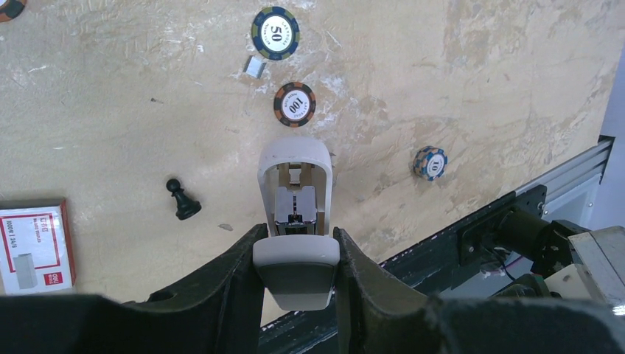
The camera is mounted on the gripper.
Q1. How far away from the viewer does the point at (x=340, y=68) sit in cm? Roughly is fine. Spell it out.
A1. Twenty-nine centimetres

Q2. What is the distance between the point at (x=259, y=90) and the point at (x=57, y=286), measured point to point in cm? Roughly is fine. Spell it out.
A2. Twenty-one centimetres

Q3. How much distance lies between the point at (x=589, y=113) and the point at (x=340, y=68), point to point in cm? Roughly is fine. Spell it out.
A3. Fifty centimetres

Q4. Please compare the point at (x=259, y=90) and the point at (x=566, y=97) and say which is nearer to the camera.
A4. The point at (x=259, y=90)

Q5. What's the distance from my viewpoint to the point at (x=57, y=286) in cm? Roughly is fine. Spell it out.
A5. Twenty-three centimetres

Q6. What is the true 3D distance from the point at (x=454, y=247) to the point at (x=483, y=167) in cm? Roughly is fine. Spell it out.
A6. Thirteen centimetres

